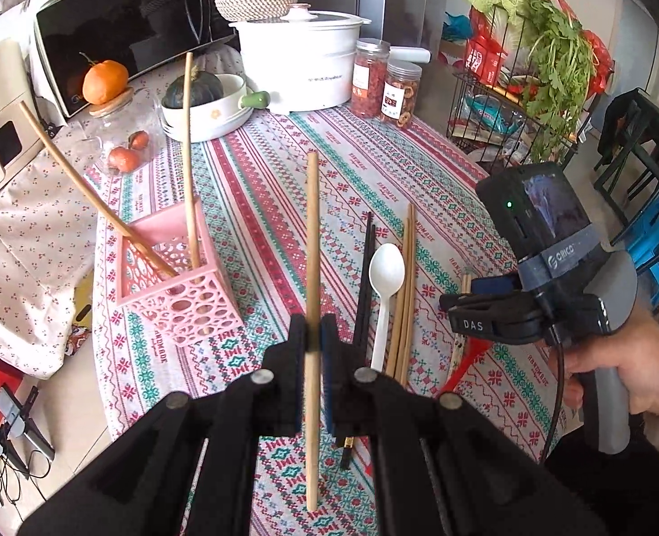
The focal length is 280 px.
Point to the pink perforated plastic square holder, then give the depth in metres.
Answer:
[180,299], 0.170 metres

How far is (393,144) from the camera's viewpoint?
0.407 metres

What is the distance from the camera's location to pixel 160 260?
0.650 ft

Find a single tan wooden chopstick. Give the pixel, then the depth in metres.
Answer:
[312,285], 0.137 metres

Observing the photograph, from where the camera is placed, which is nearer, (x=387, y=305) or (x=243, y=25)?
(x=387, y=305)

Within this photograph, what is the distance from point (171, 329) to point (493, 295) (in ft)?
0.827

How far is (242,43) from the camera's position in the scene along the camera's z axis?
0.348 meters

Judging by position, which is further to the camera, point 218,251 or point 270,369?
point 218,251

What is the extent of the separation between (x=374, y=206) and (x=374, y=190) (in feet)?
0.098

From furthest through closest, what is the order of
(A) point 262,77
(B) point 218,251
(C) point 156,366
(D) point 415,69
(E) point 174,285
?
(A) point 262,77 > (D) point 415,69 > (B) point 218,251 > (C) point 156,366 > (E) point 174,285

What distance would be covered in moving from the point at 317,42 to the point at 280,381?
1.477ft

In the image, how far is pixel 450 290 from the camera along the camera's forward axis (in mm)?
269

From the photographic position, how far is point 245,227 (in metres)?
0.302

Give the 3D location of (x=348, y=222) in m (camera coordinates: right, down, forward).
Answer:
(0.022, -0.052, 0.315)

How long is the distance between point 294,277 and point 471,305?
0.544ft

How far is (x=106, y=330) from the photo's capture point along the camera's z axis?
8.67 inches

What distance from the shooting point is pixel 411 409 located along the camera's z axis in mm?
62

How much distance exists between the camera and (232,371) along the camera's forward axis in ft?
0.715

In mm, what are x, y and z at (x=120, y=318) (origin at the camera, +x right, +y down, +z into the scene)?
(-221, 58, 230)
